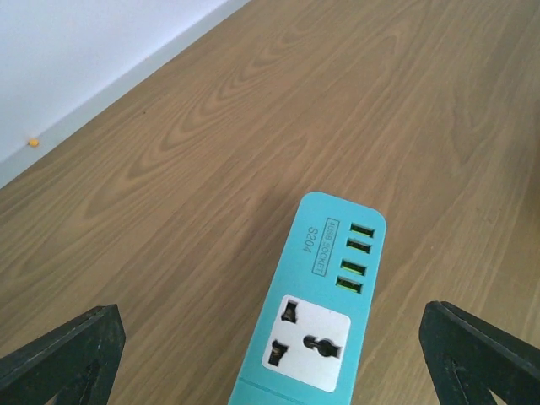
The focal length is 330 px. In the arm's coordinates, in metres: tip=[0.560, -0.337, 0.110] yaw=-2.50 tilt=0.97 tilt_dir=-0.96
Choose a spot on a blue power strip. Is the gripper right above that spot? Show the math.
Blue power strip: at (302, 356)
Going straight down, the gripper lands at: (265, 350)
Gap right in the image ≈ 0.016 m
Gap up in the image ≈ -0.002 m
Image right, in the arm's axes = (cos(yaw), sin(yaw)) = (cos(-2.50), sin(-2.50)) = (-0.801, -0.598)
Image up, in the arm's axes = (-sin(yaw), cos(yaw)) = (0.598, -0.801)
Move = gap right × image right + gap up × image up = 0.016 × (-0.801, -0.598) + (-0.002) × (0.598, -0.801) = (-0.014, -0.008) m
Target = tip + move = (0.560, -0.337) + (-0.014, -0.008) = (0.546, -0.345) m
Distance to move = √((-0.014)² + (-0.008)²) = 0.016 m
Lined up (within 0.02 m)? 0.016 < 0.02, so yes
